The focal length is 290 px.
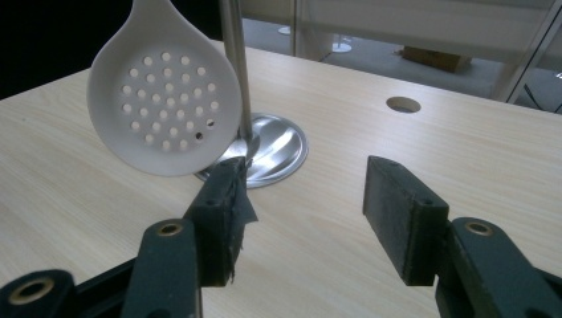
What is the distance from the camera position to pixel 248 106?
1.026 ft

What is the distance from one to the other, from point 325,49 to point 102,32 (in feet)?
4.884

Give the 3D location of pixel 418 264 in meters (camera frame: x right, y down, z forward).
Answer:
(0.036, 0.027, 0.074)

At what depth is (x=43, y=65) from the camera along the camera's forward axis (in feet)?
2.918

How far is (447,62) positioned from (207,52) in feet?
7.490

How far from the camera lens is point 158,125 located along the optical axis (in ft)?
0.670

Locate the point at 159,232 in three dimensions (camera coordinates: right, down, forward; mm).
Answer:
(-28, 17, 66)

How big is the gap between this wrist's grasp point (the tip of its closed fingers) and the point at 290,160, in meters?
0.217

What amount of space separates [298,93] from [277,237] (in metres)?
0.266

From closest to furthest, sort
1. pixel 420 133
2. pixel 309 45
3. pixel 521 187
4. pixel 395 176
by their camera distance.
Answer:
pixel 395 176 < pixel 521 187 < pixel 420 133 < pixel 309 45

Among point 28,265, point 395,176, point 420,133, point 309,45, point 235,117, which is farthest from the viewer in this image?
point 309,45

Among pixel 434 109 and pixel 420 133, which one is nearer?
pixel 420 133

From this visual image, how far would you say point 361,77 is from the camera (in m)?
0.497

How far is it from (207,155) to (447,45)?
1603 mm

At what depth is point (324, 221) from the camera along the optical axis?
27.2 cm

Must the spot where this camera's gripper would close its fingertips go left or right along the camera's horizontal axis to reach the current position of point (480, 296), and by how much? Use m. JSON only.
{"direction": "right", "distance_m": 0.027}

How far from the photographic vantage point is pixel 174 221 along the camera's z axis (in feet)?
0.229

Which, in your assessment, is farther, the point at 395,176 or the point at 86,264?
the point at 86,264

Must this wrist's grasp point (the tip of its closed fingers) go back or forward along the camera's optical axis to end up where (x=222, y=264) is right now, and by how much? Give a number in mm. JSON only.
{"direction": "back", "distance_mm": 38}

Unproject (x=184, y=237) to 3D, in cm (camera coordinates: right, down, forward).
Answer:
(-2.1, 1.7, 6.4)

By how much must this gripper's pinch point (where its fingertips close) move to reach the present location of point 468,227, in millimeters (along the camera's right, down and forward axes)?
(35, 7, -46)

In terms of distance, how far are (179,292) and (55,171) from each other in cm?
37.2

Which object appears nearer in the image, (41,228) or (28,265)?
(28,265)

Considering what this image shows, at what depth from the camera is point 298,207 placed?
11.28 inches

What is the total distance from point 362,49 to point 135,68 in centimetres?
239.3

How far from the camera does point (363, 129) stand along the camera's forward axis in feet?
1.262

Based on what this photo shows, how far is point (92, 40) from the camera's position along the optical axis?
99.4 cm
